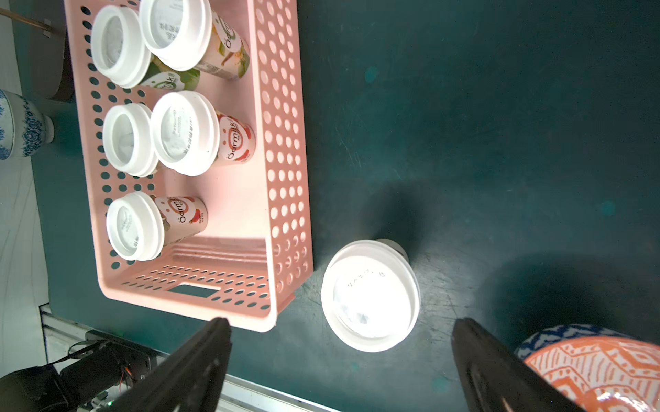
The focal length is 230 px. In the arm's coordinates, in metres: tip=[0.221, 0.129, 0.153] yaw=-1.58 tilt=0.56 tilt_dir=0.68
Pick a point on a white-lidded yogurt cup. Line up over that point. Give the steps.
White-lidded yogurt cup: pixel (131, 156)
Going straight down, the gripper lands at: (374, 276)
Error right in the picture: about -0.268 m
Error up in the picture: about 0.088 m
Picture right, in the arm's axes = (cos(yaw), sin(yaw)) = (cos(-1.58), sin(-1.58)) = (-0.009, -1.000)
Picture up, in the arm's axes = (-sin(yaw), cos(yaw)) = (1.000, -0.009)
Move = error right * picture right + error up * picture up = -0.268 * (-0.009, -1.000) + 0.088 * (1.000, -0.009) = (0.090, 0.267) m
Goal = tip + move = (0.221, 0.129) + (0.090, 0.267) = (0.311, 0.396) m
Length of the move = sqrt(0.090^2 + 0.267^2) = 0.282 m
Lined up before the move (within 0.02 m)? 0.282 >= 0.02, so no
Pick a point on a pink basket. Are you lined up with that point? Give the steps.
Pink basket: pixel (248, 258)
Going straight down, the gripper lands at: (374, 276)
Error right in the picture: about -0.178 m
Error up in the picture: about -0.027 m (measured parallel to the ground, though from here the point appears above the landing spot)
Picture right, in the arm's axes = (cos(yaw), sin(yaw)) = (cos(-1.58), sin(-1.58)) = (-0.009, -1.000)
Picture up, in the arm's axes = (-sin(yaw), cos(yaw)) = (1.000, -0.009)
Move = error right * picture right + error up * picture up = -0.178 * (-0.009, -1.000) + (-0.027) * (1.000, -0.009) = (-0.025, 0.178) m
Goal = tip + move = (0.221, 0.129) + (-0.025, 0.178) = (0.196, 0.307) m
Length of the move = sqrt((-0.025)^2 + 0.178^2) = 0.180 m
Lined up (within 0.02 m)? 0.180 >= 0.02, so no
